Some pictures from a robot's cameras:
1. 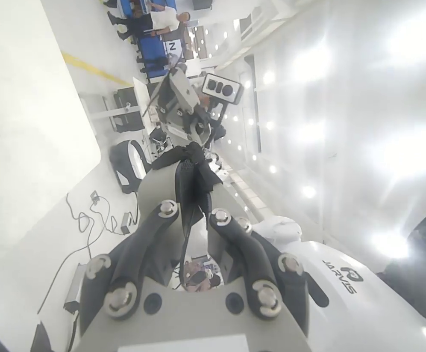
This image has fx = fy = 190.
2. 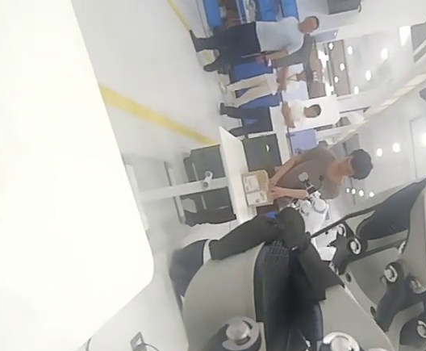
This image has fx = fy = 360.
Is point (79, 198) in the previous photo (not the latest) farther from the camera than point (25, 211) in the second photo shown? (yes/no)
Yes.

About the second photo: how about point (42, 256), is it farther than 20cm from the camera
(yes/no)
Yes.

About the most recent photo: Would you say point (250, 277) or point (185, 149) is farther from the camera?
Point (185, 149).

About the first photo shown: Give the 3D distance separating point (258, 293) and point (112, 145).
273.3cm.

